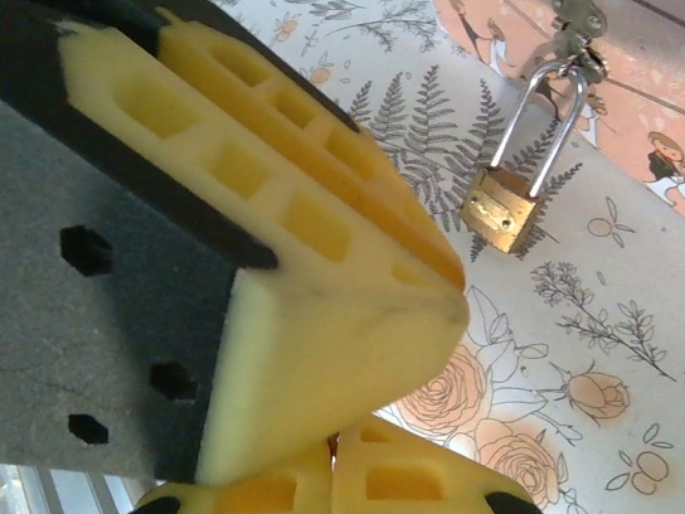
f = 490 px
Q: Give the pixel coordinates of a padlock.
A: x=499, y=211
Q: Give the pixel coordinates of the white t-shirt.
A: The camera can't see the white t-shirt from here.
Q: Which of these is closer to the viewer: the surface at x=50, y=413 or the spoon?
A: I can't find the spoon in this picture.
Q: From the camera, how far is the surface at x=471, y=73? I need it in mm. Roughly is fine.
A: Approx. 252 mm.
